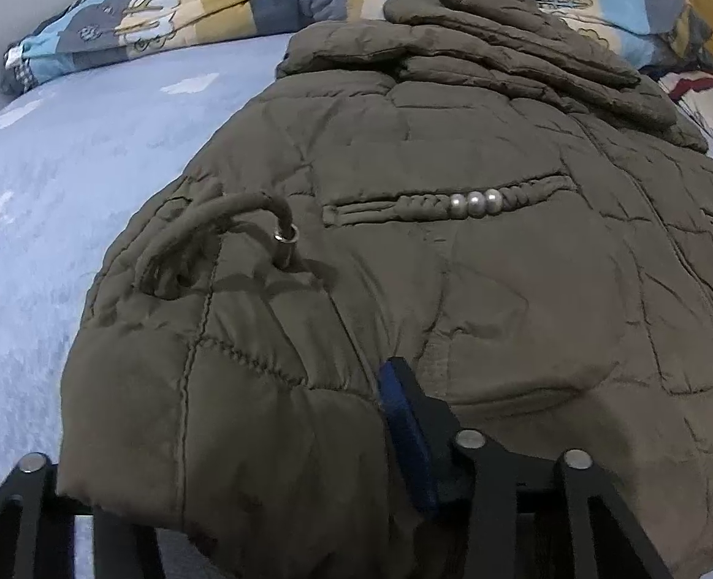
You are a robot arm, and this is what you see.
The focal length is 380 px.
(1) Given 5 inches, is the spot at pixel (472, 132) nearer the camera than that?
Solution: Nope.
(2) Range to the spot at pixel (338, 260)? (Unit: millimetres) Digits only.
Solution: 137
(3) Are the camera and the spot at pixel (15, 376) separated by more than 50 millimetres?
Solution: Yep.
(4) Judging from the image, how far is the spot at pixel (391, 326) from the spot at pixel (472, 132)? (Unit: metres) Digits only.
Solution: 0.148
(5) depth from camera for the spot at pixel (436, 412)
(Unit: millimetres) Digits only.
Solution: 90
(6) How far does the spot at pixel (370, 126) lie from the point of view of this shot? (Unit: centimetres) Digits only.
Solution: 20.7
